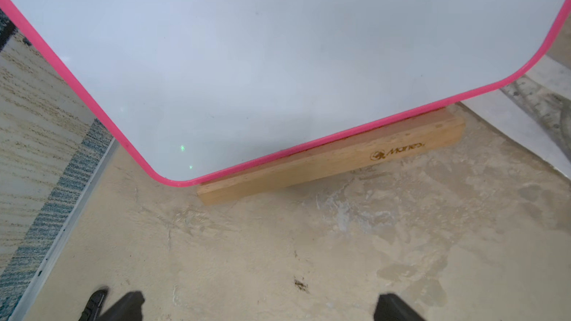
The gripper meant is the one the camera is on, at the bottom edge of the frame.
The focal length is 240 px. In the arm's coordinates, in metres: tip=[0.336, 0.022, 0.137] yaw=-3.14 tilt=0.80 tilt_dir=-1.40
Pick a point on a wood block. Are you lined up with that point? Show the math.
Wood block: at (333, 159)
Going straight down, the gripper lands at: (289, 276)
Error right in the picture ≈ 0.038 m
Error up in the picture ≈ 0.077 m
Picture right, in the arm's axes = (cos(yaw), sin(yaw)) = (cos(-3.14), sin(-3.14)) = (-1.000, -0.002)
Picture up, in the arm's axes = (-sin(yaw), cos(yaw)) = (0.002, -1.000)
Move = error right × picture right + error up × picture up = 0.038 × (-1.000, -0.002) + 0.077 × (0.002, -1.000) = (-0.038, -0.077) m
Target = tip + move = (0.336, 0.022) + (-0.038, -0.077) = (0.298, -0.055) m
Length of the move = √((-0.038)² + (-0.077)²) = 0.086 m
Lined up (within 0.02 m)? 0.086 ≥ 0.02, so no
